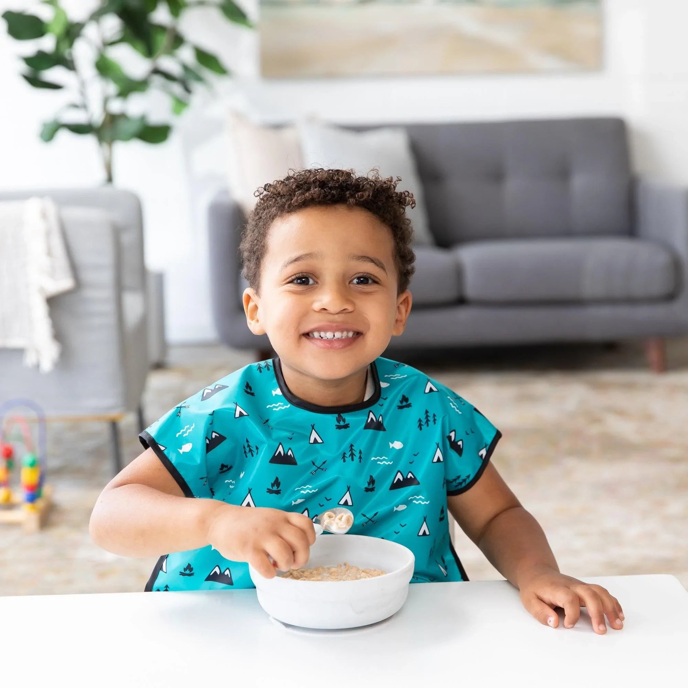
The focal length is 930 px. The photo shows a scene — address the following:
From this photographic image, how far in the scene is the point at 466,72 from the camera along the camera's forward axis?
380 cm

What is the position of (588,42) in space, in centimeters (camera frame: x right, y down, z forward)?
(100, -123, 378)

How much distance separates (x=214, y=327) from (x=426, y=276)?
1003 millimetres

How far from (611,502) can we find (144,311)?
1358 millimetres

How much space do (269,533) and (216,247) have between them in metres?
2.51

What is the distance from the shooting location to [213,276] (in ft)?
10.2

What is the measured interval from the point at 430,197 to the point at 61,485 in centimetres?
193

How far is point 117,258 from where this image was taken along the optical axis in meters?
2.15

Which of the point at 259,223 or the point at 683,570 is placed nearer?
the point at 259,223

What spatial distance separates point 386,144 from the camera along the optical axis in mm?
3422

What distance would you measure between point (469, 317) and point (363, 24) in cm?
138

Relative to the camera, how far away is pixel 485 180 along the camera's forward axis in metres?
3.61

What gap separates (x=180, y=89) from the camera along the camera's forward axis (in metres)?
3.74

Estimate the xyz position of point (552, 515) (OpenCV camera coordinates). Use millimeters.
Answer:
(451, 372, 2006)

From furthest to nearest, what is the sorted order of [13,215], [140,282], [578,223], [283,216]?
[578,223]
[140,282]
[13,215]
[283,216]

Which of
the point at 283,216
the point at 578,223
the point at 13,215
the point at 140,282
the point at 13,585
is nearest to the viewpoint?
the point at 283,216

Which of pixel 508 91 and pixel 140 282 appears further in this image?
pixel 508 91

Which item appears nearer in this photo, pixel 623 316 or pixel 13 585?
pixel 13 585

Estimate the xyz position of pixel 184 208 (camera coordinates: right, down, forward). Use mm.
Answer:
(-661, -562, 3838)

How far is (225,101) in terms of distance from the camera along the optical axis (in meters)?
3.79

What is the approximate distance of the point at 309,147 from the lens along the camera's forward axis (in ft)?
10.9

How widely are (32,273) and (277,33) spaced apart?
2.02 m

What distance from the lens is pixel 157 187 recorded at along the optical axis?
3.82m
